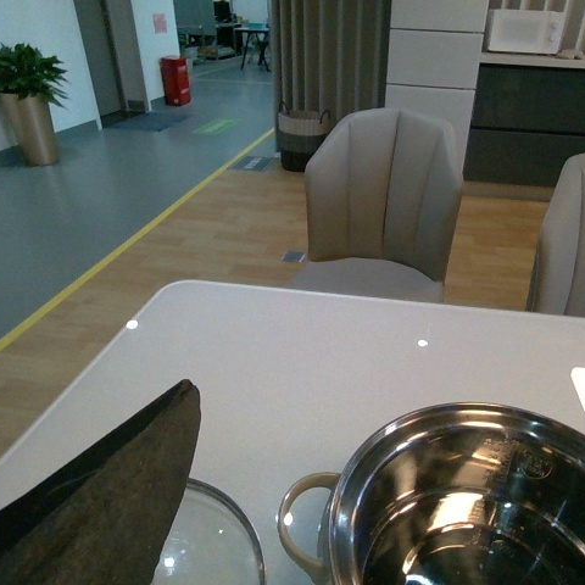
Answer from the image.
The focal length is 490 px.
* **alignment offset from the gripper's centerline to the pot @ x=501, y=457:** right: 109 mm / down: 233 mm
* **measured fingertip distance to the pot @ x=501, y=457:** 323 mm
